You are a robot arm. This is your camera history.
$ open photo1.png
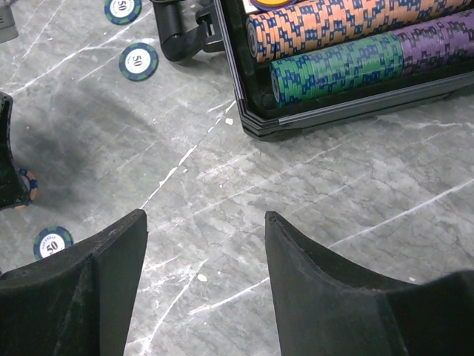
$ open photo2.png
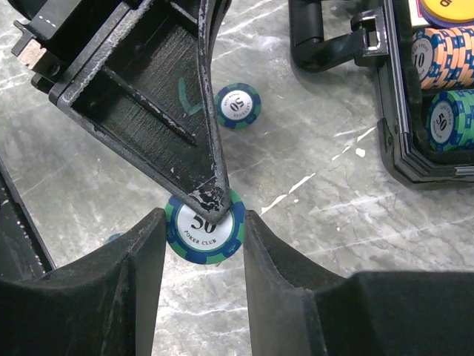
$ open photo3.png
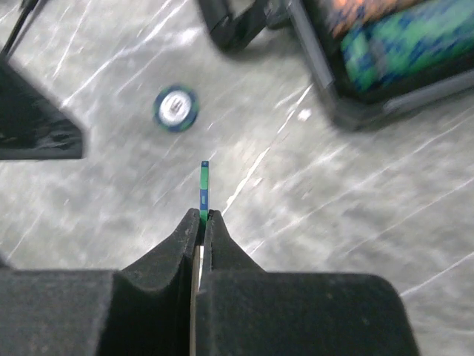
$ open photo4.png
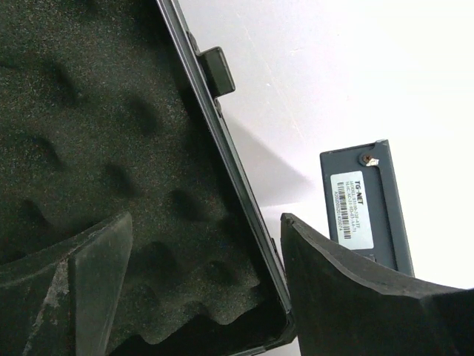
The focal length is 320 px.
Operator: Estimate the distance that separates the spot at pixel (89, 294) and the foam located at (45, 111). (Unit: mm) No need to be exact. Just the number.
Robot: 84
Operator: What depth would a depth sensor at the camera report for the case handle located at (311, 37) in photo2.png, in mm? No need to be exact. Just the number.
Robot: 248
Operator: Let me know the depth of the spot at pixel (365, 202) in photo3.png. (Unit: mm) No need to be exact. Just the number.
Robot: 229
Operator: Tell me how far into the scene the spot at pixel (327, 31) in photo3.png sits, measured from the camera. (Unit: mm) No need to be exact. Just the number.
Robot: 205
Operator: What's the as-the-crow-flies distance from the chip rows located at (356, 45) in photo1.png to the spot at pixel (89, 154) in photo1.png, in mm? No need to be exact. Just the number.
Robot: 254
